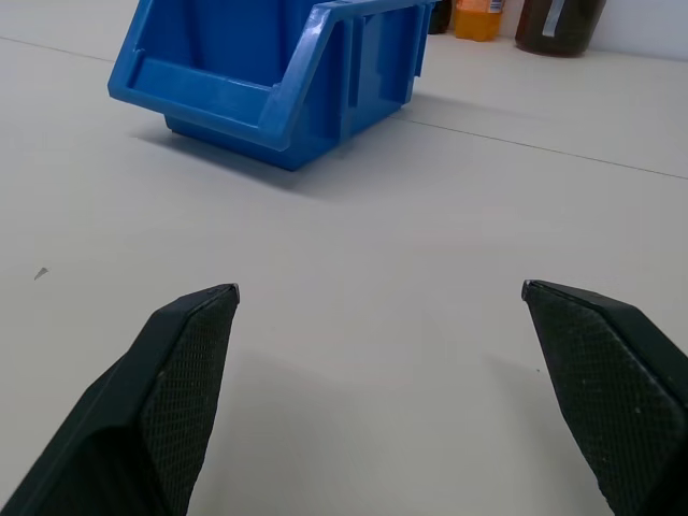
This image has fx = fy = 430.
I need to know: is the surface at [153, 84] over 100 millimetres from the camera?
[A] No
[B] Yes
[B]
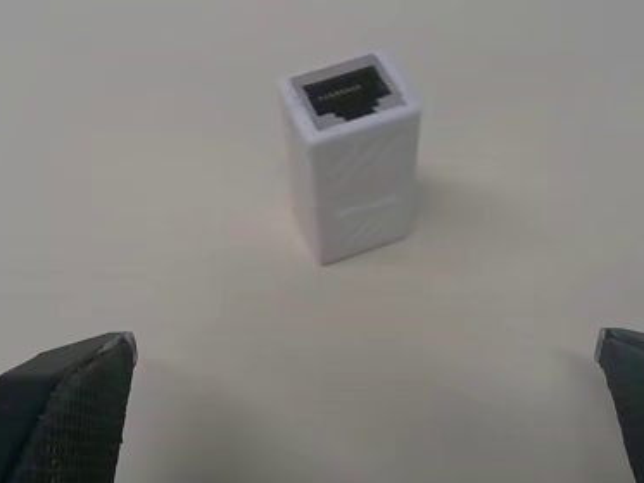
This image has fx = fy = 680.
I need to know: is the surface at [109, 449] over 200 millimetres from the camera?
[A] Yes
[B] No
[B]
